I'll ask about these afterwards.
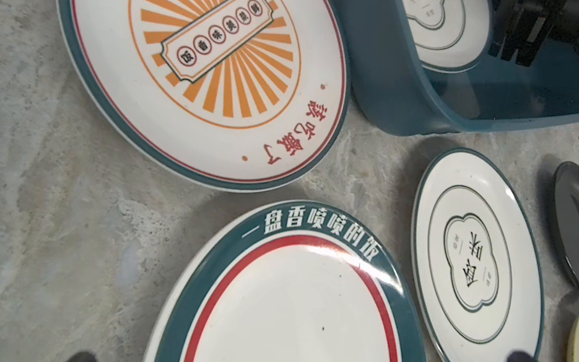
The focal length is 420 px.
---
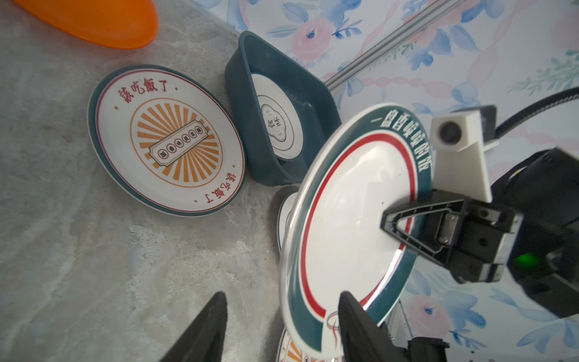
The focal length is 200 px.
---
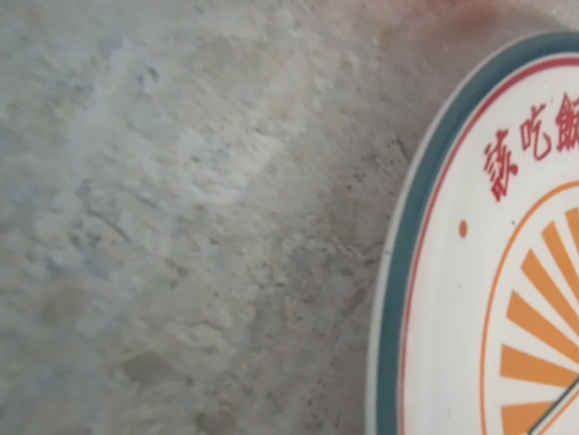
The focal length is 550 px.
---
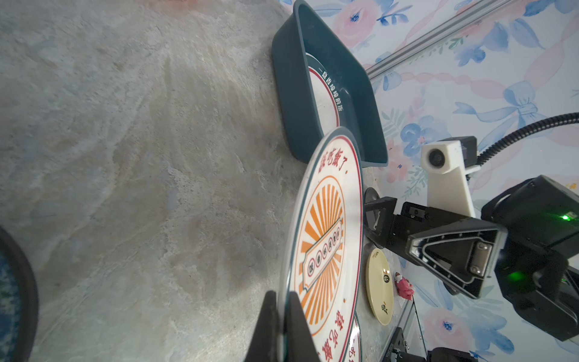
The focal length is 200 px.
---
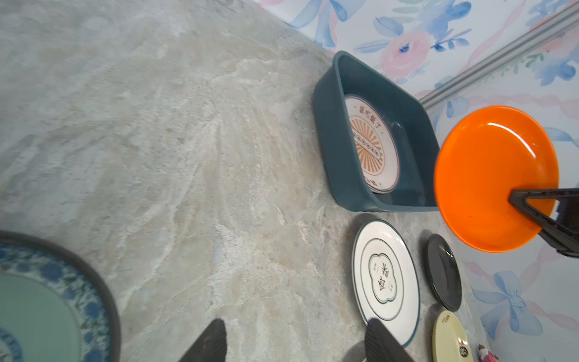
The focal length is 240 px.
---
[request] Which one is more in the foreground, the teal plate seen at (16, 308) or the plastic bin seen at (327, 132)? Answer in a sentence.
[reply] Out of the teal plate seen at (16, 308) and the plastic bin seen at (327, 132), closest to the camera is the teal plate.
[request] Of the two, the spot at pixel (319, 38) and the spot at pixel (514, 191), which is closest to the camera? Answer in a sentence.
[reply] Of the spot at pixel (319, 38) and the spot at pixel (514, 191), the one in front from the camera's view is the spot at pixel (514, 191).
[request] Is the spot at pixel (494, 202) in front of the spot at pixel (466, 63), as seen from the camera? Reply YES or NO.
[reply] YES
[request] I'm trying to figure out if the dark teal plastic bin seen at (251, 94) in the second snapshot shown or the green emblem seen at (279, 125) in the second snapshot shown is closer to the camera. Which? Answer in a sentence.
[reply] Between the dark teal plastic bin seen at (251, 94) in the second snapshot shown and the green emblem seen at (279, 125) in the second snapshot shown, the lens is nearest to the dark teal plastic bin.
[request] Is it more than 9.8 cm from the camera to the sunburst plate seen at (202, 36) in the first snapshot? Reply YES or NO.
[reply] YES
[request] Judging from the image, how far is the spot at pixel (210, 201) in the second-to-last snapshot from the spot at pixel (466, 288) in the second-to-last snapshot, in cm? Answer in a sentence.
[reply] The straight-line distance between the spot at pixel (210, 201) in the second-to-last snapshot and the spot at pixel (466, 288) in the second-to-last snapshot is 25.9 cm.
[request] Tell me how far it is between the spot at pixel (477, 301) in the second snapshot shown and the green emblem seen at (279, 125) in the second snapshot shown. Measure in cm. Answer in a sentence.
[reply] The spot at pixel (477, 301) in the second snapshot shown and the green emblem seen at (279, 125) in the second snapshot shown are 75.2 cm apart.
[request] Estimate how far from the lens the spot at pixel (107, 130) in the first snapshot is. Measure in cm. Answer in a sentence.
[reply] The camera is separated from the spot at pixel (107, 130) in the first snapshot by 20.5 cm.
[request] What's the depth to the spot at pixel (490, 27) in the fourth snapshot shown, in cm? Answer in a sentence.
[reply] Measured from the camera, the spot at pixel (490, 27) in the fourth snapshot shown is 56.2 cm away.
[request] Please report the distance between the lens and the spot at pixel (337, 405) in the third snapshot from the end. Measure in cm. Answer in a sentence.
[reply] The spot at pixel (337, 405) in the third snapshot from the end is at a depth of 9.8 cm.
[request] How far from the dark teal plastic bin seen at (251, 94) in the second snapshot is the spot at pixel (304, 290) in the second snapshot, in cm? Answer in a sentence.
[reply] The straight-line distance between the spot at pixel (304, 290) in the second snapshot and the dark teal plastic bin seen at (251, 94) in the second snapshot is 26.1 cm.
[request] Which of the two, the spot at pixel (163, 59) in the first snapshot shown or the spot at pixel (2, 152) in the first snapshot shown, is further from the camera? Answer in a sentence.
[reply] Of the spot at pixel (163, 59) in the first snapshot shown and the spot at pixel (2, 152) in the first snapshot shown, the camera is farther from the spot at pixel (163, 59) in the first snapshot shown.
